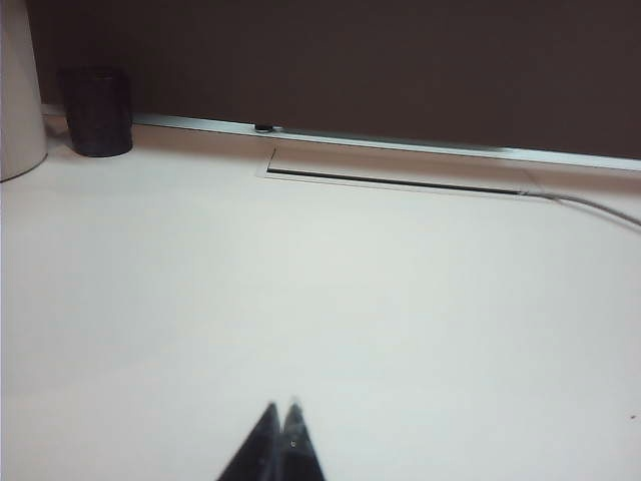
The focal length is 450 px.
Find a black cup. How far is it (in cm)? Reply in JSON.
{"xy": [98, 111], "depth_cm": 57.5}
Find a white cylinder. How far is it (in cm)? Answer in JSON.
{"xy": [18, 90], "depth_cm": 50.0}
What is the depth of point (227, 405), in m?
0.286
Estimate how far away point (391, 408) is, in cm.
29.3
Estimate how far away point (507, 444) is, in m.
0.277
